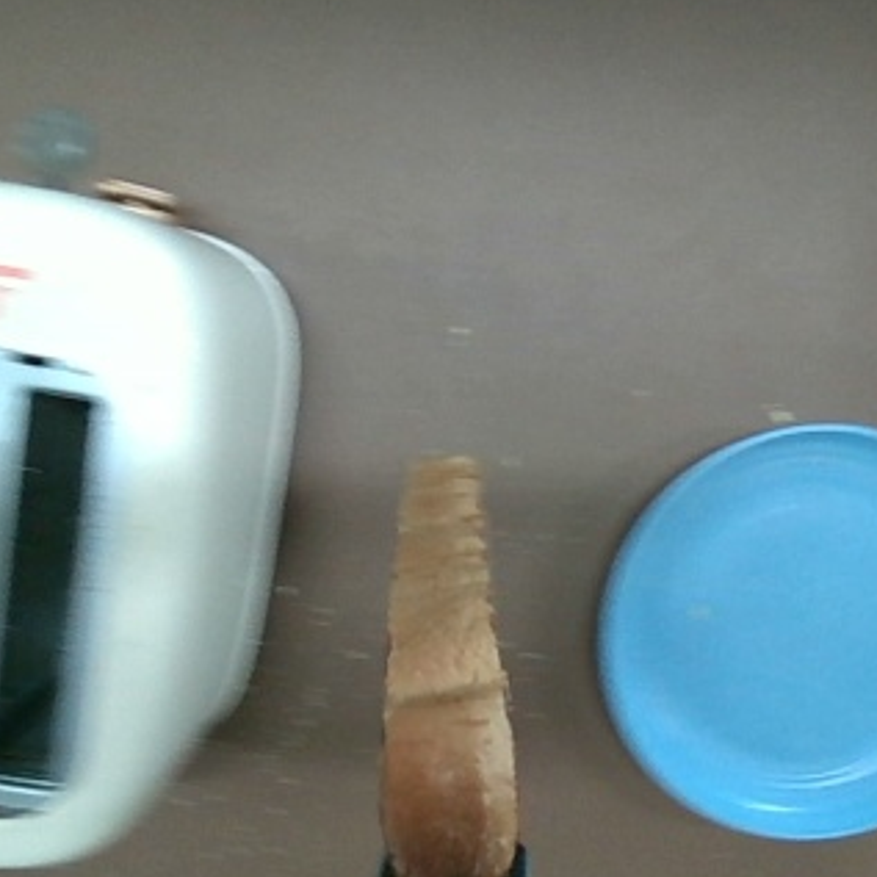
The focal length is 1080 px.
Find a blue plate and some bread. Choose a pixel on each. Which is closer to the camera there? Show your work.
Blue plate: at (820, 598), depth ≈ 51.3 cm
Bread: at (449, 748), depth ≈ 14.1 cm
Comparison: 14.1 < 51.3
Answer: bread
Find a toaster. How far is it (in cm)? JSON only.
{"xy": [106, 349], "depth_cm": 32.6}
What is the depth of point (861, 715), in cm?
52.2
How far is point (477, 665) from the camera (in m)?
0.156
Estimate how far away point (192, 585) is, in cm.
35.5
